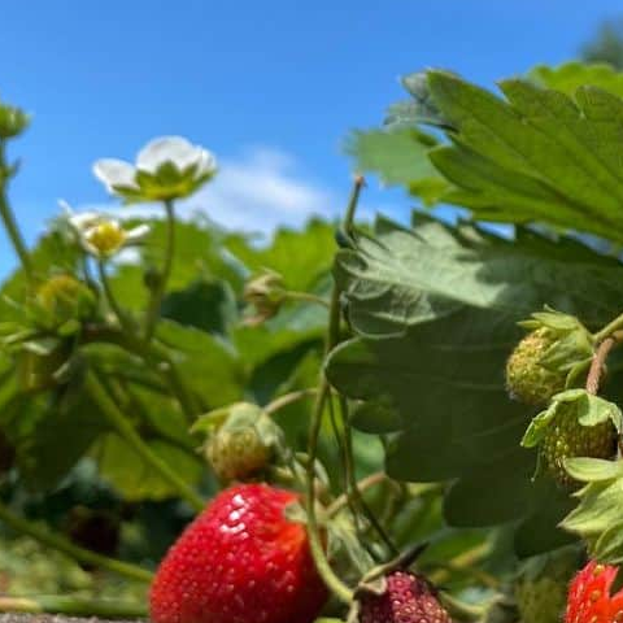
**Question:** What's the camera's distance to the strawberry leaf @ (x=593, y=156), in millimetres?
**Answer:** 375 mm

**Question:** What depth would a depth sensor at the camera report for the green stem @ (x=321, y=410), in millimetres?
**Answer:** 407 mm

